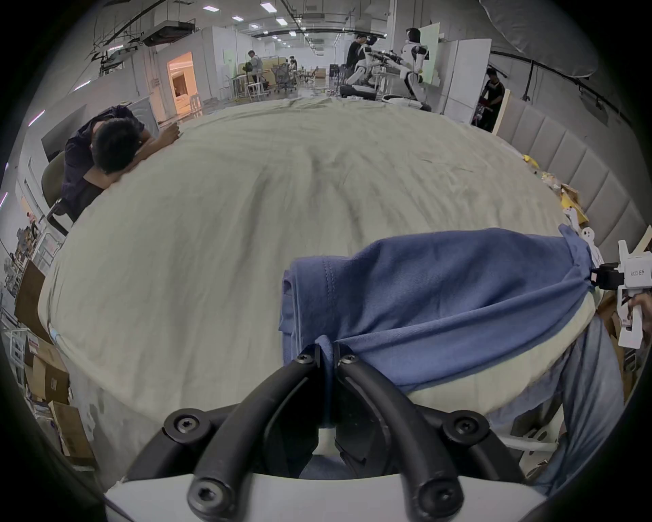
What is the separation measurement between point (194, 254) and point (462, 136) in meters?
0.858

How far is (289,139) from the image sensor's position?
0.329 m

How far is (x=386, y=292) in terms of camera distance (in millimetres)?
129

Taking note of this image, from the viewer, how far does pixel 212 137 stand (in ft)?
1.258

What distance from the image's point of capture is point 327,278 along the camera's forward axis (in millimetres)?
122

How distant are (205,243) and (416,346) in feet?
0.679

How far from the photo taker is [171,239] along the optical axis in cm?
17.3

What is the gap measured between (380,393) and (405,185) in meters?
0.252

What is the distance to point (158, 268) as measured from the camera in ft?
0.494

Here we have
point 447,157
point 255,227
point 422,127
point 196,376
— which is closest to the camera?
point 196,376

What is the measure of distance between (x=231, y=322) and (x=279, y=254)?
69 millimetres

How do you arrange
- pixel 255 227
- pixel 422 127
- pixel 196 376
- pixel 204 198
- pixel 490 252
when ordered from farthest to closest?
pixel 422 127, pixel 204 198, pixel 255 227, pixel 490 252, pixel 196 376

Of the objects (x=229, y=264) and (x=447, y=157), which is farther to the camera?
(x=447, y=157)

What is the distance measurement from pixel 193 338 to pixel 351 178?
247 millimetres

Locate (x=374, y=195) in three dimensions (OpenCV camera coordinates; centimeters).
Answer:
(5.8, -7.9, 21.9)

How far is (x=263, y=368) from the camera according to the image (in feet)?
0.362

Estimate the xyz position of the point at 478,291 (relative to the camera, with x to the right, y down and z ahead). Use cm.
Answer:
(12.8, 2.5, 13.0)

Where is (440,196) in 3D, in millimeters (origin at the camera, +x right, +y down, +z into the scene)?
(161, -92, 232)

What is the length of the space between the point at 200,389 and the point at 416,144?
0.519 m

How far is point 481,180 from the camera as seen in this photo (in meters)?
0.290

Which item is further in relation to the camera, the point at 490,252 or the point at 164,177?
the point at 164,177

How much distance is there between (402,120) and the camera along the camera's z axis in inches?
19.65

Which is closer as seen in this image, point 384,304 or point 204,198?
point 384,304
